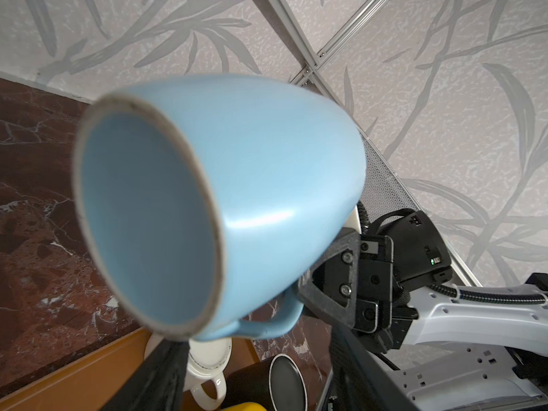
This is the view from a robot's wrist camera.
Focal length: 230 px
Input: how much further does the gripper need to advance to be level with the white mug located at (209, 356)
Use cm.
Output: about 10.9 cm
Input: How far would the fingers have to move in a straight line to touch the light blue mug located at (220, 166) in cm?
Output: about 7.5 cm
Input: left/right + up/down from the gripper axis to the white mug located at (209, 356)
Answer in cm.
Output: left 5.7 cm, down 18.5 cm
